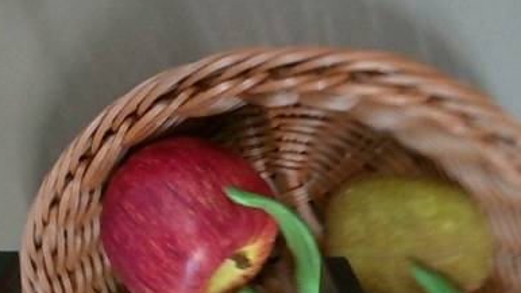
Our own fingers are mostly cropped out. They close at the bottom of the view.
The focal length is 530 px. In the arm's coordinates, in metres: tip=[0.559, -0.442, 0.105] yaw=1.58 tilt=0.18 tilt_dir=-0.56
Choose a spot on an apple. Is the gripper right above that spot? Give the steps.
Apple: at (182, 246)
Spot straight below the gripper: (184, 235)
Error right in the image ≈ -0.001 m
Error up in the image ≈ -0.004 m
Image right, in the arm's axes = (cos(yaw), sin(yaw)) = (cos(1.58), sin(1.58)) = (-0.009, 1.000)
Image up, in the arm's axes = (-sin(yaw), cos(yaw)) = (-1.000, -0.009)
Move = error right × image right + error up × image up = -0.001 × (-0.009, 1.000) + (-0.004) × (-1.000, -0.009) = (0.004, -0.001) m
Goal = tip + move = (0.559, -0.442) + (0.004, -0.001) = (0.563, -0.443) m
Distance to move = √(0.004² + (-0.001)²) = 0.004 m
Lined up (within 0.02 m)? 0.004 < 0.02, so yes
